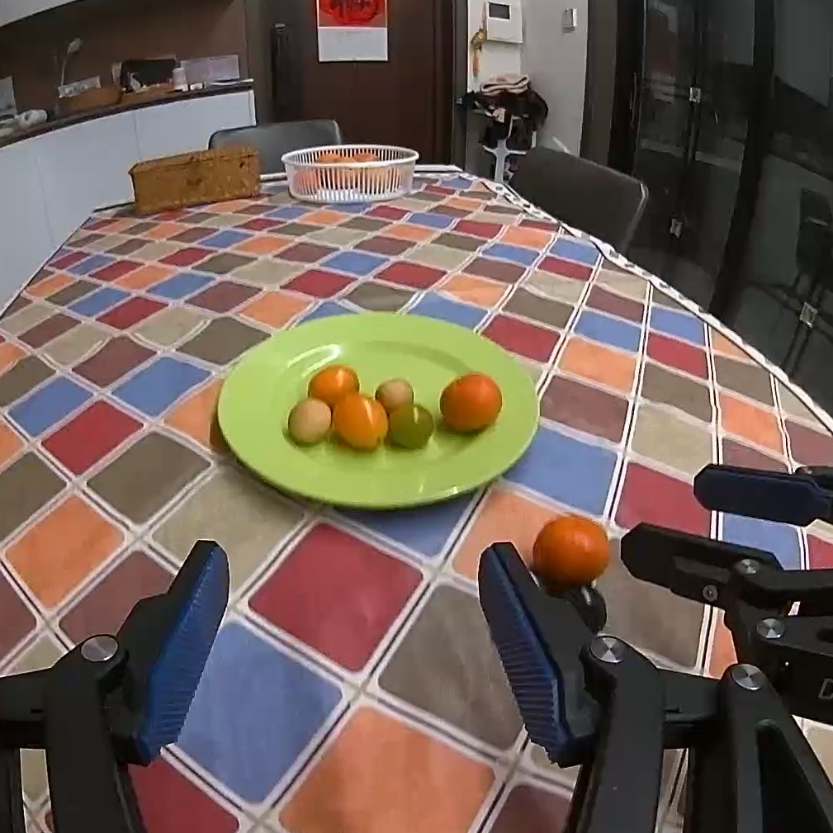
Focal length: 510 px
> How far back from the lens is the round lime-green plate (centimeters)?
41.6 centimeters
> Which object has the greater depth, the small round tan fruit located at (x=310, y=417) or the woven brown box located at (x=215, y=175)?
the woven brown box
